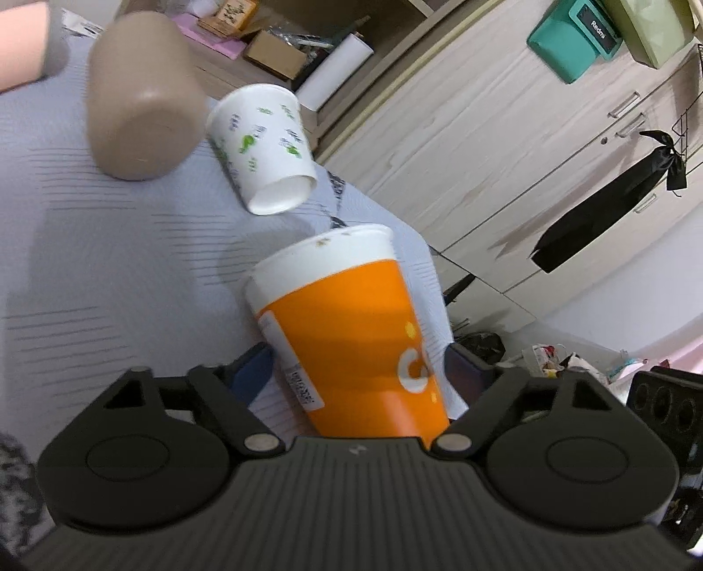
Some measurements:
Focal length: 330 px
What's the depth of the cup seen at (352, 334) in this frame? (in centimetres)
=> ~13.0 cm.
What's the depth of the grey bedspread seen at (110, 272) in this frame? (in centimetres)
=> ~13.0 cm.
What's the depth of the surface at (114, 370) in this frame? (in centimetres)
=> ~11.0 cm.
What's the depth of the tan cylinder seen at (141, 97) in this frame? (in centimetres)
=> ~11.5 cm.
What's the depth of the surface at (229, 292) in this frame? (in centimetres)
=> ~17.8 cm.
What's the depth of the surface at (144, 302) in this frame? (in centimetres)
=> ~13.8 cm.
